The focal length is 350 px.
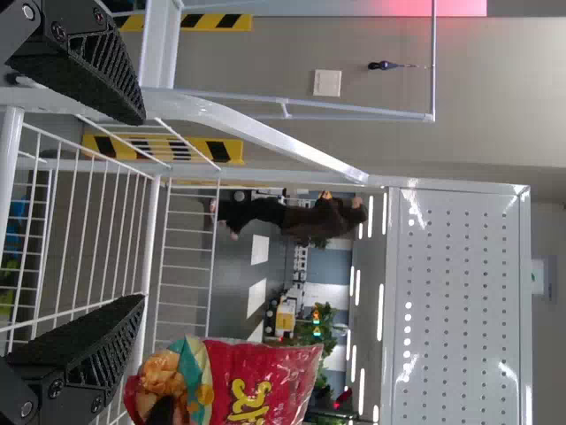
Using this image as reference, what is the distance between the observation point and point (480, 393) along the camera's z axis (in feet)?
1.479

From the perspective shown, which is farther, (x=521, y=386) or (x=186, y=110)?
(x=521, y=386)

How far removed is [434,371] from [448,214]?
8.28 inches

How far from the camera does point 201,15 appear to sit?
1.679 metres

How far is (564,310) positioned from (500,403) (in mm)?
2235

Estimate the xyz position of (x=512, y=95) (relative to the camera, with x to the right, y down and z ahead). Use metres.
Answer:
(0.986, -0.489, 1.474)

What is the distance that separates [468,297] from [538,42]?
158.0 cm

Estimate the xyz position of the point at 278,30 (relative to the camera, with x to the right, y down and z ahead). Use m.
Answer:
(-0.020, -0.847, 1.638)

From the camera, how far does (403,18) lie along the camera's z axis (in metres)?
1.575

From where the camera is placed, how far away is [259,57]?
1631 mm

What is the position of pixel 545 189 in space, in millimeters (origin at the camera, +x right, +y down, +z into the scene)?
(1380, -106, 1805)

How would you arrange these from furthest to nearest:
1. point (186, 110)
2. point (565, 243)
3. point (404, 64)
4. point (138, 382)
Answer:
1. point (565, 243)
2. point (404, 64)
3. point (138, 382)
4. point (186, 110)

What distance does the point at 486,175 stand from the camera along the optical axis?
1634 mm

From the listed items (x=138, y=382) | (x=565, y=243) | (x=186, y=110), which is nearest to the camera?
(x=186, y=110)

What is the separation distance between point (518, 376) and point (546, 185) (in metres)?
1.655

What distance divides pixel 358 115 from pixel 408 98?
0.971 ft

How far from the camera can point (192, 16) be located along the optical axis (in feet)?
5.523

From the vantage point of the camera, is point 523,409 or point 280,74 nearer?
point 523,409

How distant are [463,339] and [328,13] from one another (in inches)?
63.10

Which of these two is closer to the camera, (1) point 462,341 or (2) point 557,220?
(1) point 462,341

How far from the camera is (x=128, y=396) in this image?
36.0 cm

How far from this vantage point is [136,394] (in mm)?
359

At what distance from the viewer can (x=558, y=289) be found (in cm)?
215.8
